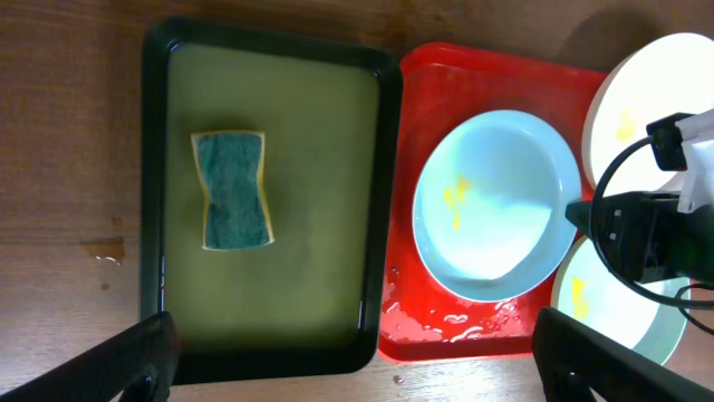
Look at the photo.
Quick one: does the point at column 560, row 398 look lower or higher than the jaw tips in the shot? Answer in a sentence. The point at column 560, row 398 is lower in the shot.
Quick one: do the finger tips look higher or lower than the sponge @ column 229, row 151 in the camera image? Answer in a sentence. The finger tips are lower in the camera image.
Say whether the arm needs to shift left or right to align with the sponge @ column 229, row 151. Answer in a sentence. Compared with the jaws, the sponge is off to the left.
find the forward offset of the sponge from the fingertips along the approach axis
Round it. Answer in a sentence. The sponge lies ahead of the gripper tips, along the gripper axis, by 19 cm.
